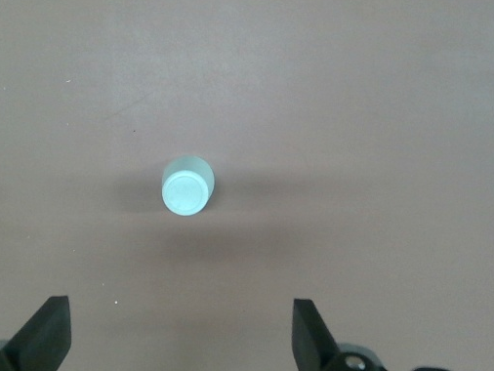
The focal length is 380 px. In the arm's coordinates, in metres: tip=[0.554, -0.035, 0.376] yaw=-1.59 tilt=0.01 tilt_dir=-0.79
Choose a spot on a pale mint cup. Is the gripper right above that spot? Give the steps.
Pale mint cup: pixel (187, 187)
Spot straight below the gripper: (197, 193)
Error right in the picture ≈ -0.012 m
Error up in the picture ≈ 0.007 m
Picture right, in the arm's axes = (cos(yaw), sin(yaw)) = (cos(-1.59), sin(-1.59)) = (-0.019, -1.000)
Picture up, in the arm's axes = (-sin(yaw), cos(yaw)) = (1.000, -0.019)
Move = error right × picture right + error up × picture up = -0.012 × (-0.019, -1.000) + 0.007 × (1.000, -0.019) = (0.007, 0.012) m
Goal = tip + move = (0.554, -0.035) + (0.007, 0.012) = (0.561, -0.023) m
Length of the move = √(0.007² + 0.012²) = 0.014 m
Lined up (within 0.02 m)? 0.014 < 0.02, so yes
